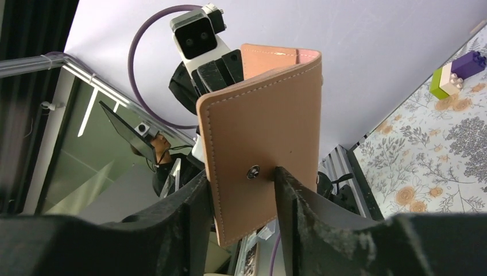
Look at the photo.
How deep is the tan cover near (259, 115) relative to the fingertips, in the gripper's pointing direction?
0.8 centimetres
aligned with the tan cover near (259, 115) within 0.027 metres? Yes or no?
no
